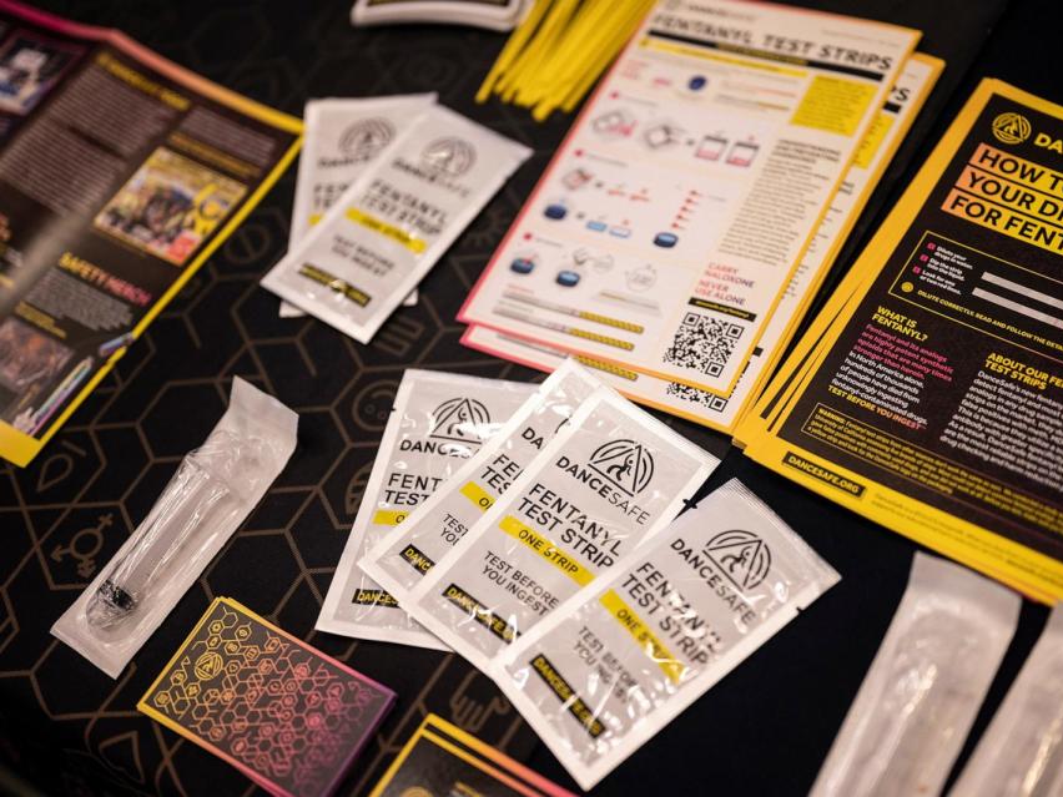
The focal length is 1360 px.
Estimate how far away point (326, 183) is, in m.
0.584
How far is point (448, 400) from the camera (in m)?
0.517
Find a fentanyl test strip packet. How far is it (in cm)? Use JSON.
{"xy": [659, 629], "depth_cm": 45.9}
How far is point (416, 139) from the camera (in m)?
0.579
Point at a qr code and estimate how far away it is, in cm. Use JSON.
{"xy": [704, 344], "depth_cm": 50.8}
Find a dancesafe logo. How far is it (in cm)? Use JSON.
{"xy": [740, 556], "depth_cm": 46.8}
